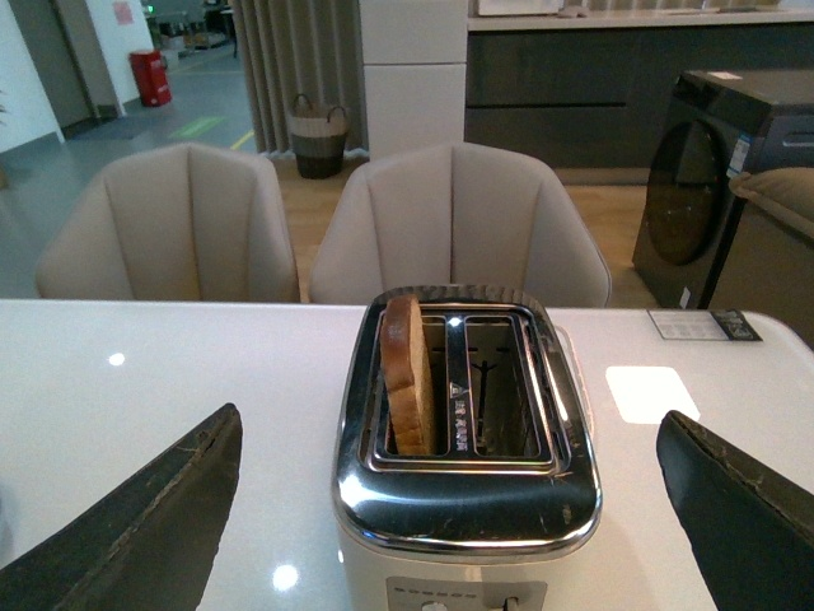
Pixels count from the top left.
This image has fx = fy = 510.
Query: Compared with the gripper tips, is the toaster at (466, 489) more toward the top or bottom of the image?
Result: Bottom
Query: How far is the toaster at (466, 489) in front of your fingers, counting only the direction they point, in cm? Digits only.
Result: 11.1
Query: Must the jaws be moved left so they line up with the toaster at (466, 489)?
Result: No
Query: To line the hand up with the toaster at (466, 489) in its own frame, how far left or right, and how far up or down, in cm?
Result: right by 2.3, down by 14.8
